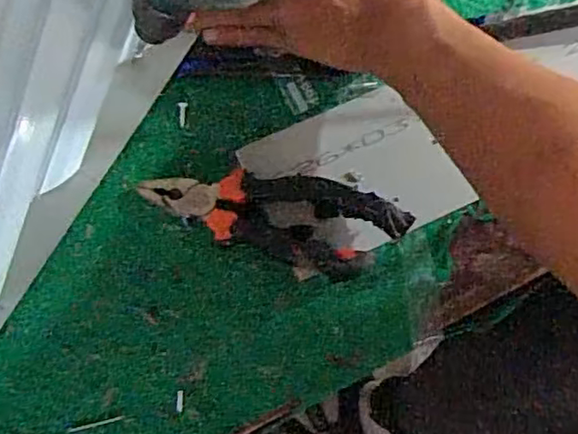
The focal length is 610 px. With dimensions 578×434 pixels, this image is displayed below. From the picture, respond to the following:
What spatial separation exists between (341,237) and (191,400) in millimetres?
142

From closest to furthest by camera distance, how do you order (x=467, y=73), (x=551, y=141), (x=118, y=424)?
1. (x=551, y=141)
2. (x=467, y=73)
3. (x=118, y=424)

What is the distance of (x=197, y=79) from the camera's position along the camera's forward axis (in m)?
0.43

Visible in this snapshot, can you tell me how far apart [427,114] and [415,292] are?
12.6cm

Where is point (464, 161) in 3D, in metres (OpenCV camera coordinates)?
(0.089, -0.028, 0.307)

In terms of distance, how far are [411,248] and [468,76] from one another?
0.13m

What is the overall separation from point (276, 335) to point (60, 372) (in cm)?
14.0

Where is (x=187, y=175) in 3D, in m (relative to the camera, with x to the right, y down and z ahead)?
(-0.069, -0.028, 0.416)

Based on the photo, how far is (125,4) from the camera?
0.37 metres

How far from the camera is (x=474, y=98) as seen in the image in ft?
0.98

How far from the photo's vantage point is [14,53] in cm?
30.9

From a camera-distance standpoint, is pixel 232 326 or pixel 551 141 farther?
pixel 232 326

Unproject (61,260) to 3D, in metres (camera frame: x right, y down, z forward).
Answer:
(-0.151, 0.029, 0.402)

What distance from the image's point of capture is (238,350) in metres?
0.39

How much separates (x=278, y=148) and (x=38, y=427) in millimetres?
237

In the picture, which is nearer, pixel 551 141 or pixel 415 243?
pixel 551 141

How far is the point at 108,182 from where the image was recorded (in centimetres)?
41.4

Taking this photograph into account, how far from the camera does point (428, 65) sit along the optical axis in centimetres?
32.8

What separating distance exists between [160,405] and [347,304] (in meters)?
0.14

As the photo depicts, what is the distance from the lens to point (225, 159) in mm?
421

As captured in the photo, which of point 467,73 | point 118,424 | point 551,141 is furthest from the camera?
point 118,424

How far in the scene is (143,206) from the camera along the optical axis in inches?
16.12
